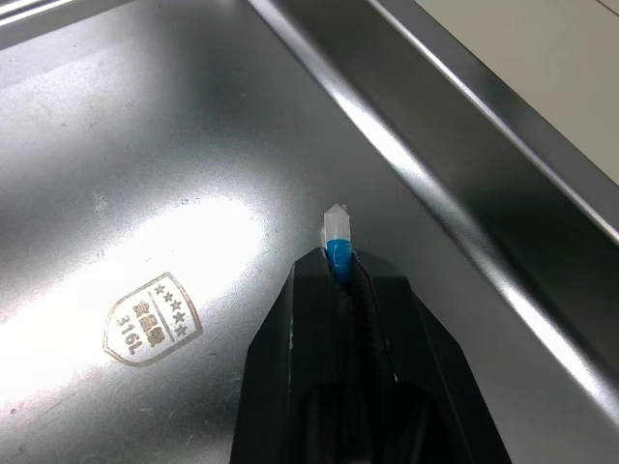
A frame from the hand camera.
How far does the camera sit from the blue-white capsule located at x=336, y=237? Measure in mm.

103 millimeters

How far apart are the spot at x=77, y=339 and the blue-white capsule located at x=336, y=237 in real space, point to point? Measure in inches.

3 inches

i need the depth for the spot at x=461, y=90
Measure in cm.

11 centimeters

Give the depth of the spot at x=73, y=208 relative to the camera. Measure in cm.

11 centimeters

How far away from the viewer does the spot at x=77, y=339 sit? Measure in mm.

96 millimeters

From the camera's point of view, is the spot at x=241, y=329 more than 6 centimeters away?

Yes

